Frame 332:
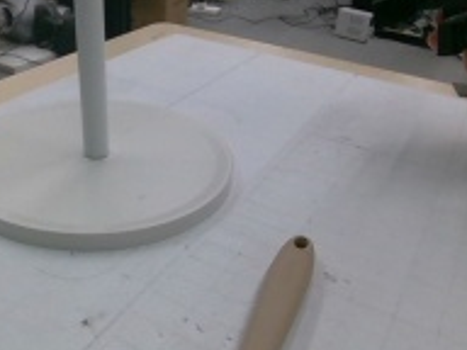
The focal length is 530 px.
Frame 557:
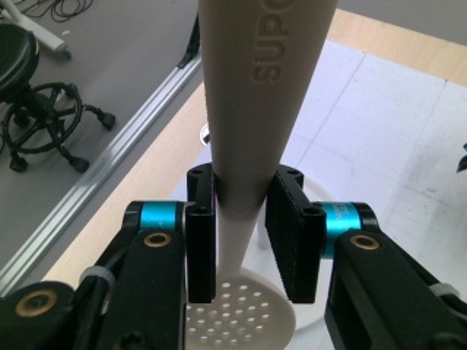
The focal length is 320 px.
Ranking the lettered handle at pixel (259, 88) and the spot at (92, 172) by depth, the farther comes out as the spot at (92, 172).
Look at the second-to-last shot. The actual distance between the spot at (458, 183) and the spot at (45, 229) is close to 33cm.
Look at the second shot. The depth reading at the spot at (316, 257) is 8cm.
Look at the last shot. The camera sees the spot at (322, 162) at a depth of 46cm.
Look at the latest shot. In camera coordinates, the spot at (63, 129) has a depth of 122cm.
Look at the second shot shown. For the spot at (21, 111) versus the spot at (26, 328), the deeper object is the spot at (21, 111).
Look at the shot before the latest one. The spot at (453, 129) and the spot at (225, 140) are 24cm apart.
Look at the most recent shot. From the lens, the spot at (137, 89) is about 137cm away.
